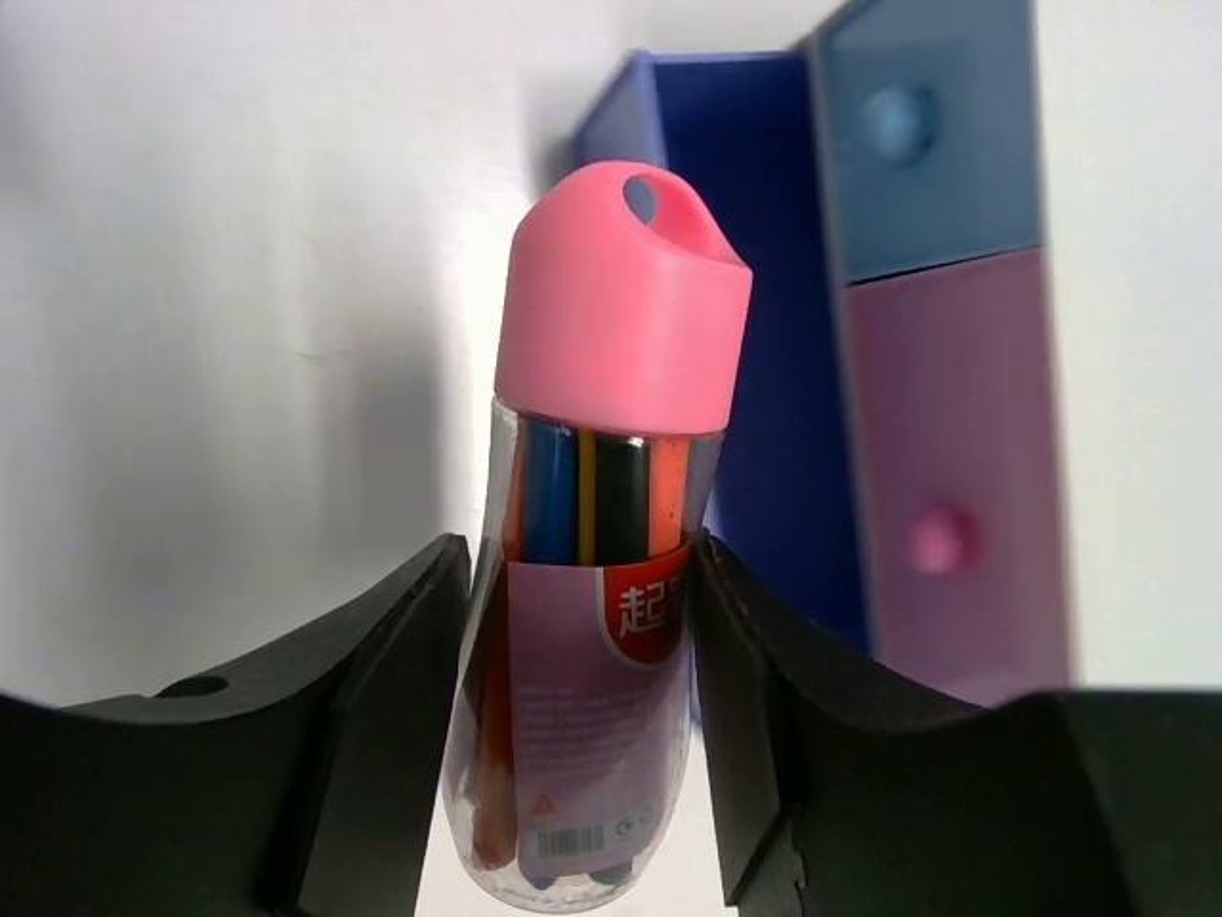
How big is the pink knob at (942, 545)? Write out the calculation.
True size ≈ 1.9 cm
Edges: (942, 507), (942, 574)
Size in the image = 574 - 507 = 67 px
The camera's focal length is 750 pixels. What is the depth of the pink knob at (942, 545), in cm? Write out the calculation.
Depth = focal length · true size / size in the image = 750 · 1.9 / 67 = 21.3 cm
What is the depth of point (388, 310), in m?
0.27
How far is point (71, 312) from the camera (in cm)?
24.1
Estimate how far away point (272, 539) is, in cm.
26.7
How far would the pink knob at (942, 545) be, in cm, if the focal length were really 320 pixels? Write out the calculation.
Depth = focal length · true size / size in the image = 320 · 1.9 / 67 = 9.1 cm
